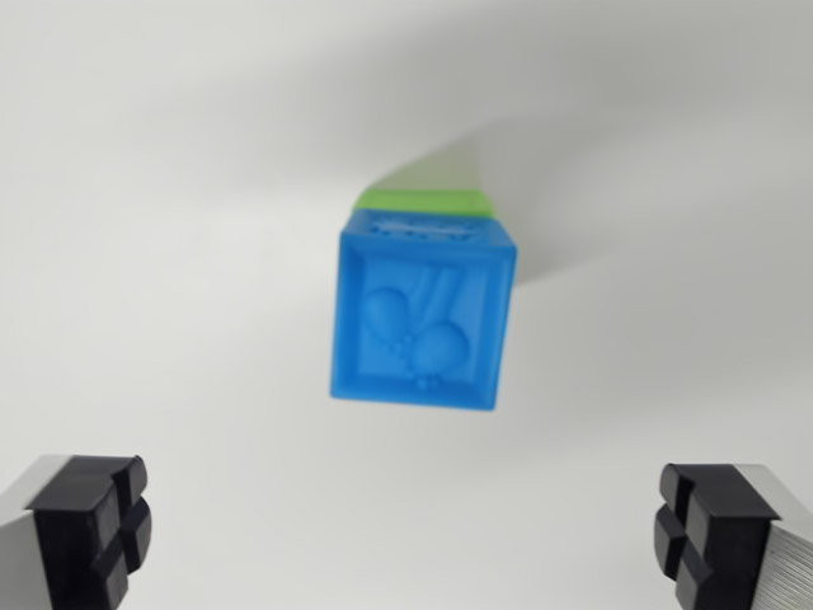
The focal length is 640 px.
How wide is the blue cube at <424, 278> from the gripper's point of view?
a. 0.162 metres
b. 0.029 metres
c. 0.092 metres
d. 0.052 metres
d
